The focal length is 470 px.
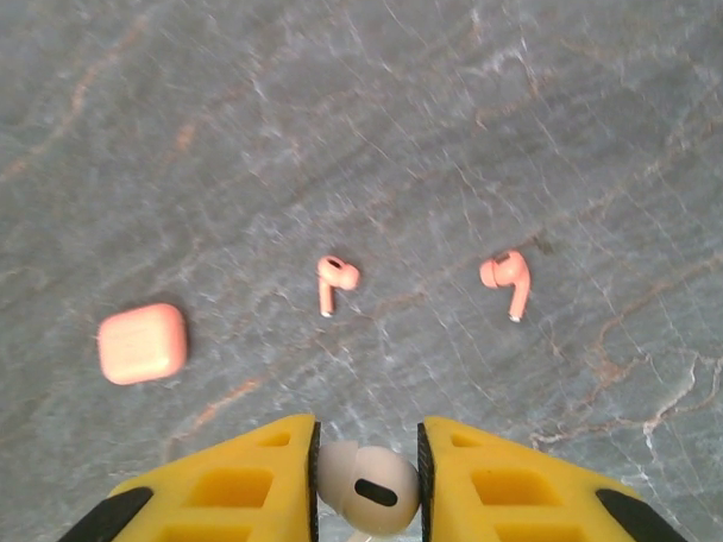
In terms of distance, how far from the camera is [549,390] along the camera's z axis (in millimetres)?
216

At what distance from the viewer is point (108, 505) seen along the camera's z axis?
2.42 inches

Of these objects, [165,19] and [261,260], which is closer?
[261,260]

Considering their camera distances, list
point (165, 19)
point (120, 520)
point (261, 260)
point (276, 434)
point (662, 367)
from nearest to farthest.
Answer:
point (120, 520), point (276, 434), point (662, 367), point (261, 260), point (165, 19)

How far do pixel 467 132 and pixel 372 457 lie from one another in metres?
0.20

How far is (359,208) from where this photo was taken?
0.26m

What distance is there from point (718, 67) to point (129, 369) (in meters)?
0.35

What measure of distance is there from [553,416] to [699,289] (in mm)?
85

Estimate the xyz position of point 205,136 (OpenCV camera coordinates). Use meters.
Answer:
(-0.102, -0.088, 0.304)

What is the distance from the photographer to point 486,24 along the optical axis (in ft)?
0.80

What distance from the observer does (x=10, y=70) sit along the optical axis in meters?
0.38

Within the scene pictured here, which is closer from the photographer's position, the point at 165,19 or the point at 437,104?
the point at 437,104

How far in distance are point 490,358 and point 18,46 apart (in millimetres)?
442

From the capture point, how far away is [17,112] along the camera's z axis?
0.38 meters

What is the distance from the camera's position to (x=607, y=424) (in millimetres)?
206

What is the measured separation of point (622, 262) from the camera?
0.688 feet

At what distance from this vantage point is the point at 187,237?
30.1cm

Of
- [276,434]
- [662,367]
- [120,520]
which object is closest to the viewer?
[120,520]

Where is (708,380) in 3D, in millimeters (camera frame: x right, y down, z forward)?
(148, 47, 194)

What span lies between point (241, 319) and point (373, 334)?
8.4 centimetres

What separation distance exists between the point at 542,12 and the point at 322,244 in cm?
16.8

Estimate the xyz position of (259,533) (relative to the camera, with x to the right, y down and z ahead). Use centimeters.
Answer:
(-1.2, 3.1, 5.6)

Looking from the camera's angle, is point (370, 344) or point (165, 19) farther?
point (165, 19)
